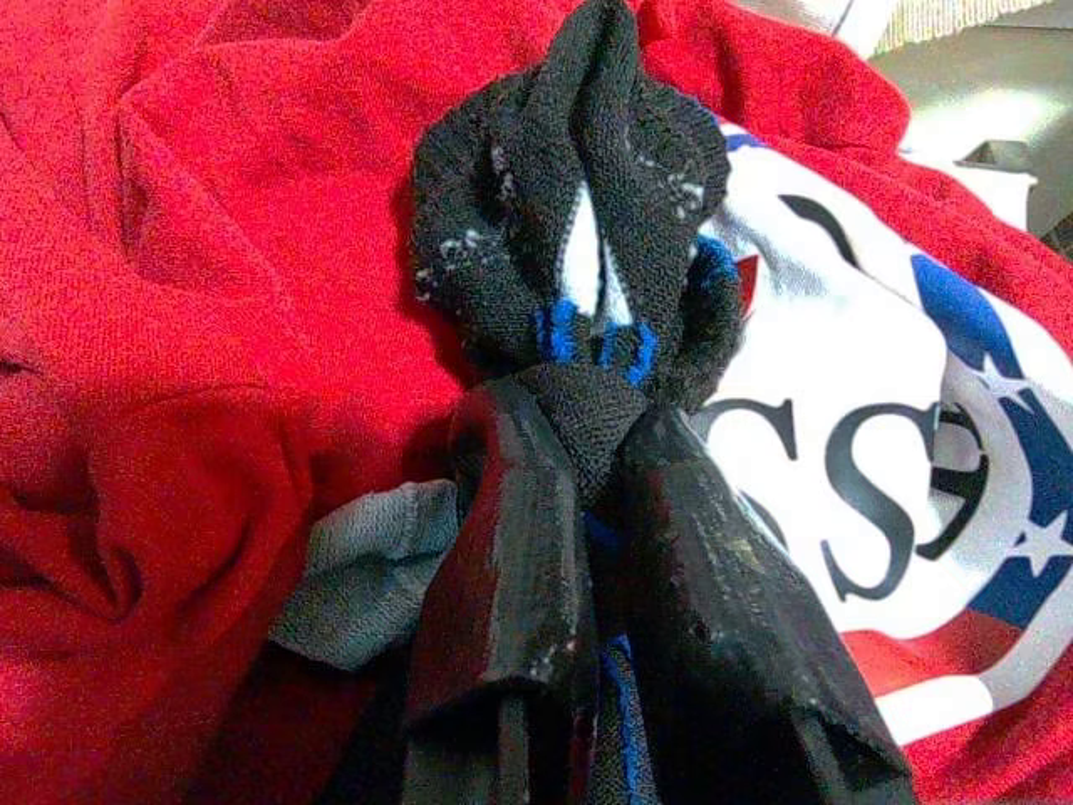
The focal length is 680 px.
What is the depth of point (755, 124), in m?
0.152
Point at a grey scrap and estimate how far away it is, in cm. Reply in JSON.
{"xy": [362, 579], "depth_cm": 9.9}
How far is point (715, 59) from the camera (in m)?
0.151
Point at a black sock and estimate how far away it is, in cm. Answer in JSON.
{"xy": [570, 202], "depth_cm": 9.9}
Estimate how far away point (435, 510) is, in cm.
10.1
